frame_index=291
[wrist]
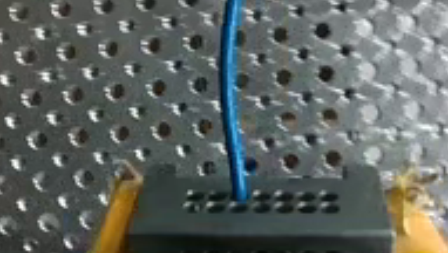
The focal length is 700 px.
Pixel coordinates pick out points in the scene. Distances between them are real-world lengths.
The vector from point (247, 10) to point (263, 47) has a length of 1.9 cm.
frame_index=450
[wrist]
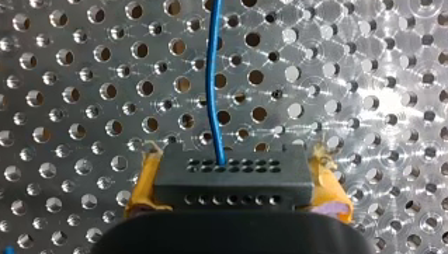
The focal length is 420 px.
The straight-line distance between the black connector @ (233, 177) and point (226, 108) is 12.3 cm.
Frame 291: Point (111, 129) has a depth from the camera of 34.0 cm.
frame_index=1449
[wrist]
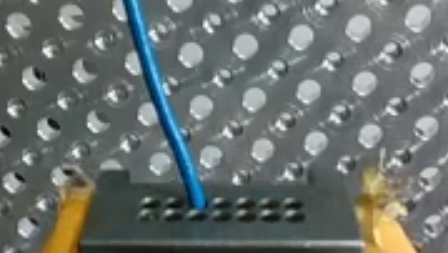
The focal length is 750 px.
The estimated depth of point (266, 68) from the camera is 27.4 cm.
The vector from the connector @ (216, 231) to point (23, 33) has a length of 18.4 cm.
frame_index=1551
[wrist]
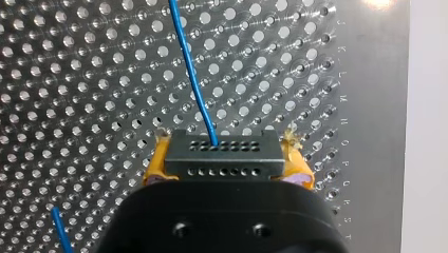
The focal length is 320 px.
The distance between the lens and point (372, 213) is 30.0 cm.
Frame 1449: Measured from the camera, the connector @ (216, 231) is 11.8 cm away.
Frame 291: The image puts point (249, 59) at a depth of 33.3 cm.
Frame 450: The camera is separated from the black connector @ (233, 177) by 10.9 cm.
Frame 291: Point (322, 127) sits 33.1 cm from the camera.
